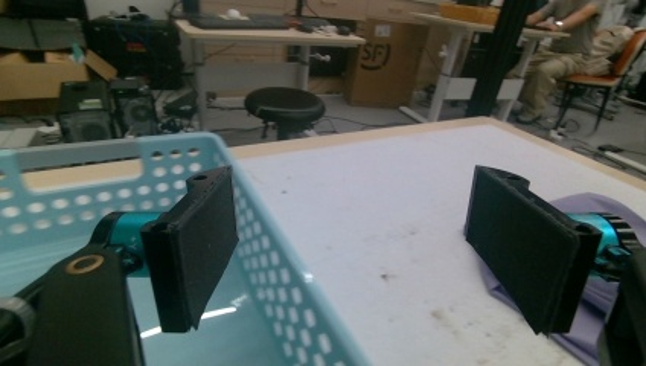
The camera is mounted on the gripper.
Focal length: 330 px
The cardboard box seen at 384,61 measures 0.55m across.
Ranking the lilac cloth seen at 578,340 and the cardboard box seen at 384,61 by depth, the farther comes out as the cardboard box.
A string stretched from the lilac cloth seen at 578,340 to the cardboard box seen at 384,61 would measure 2.56m.
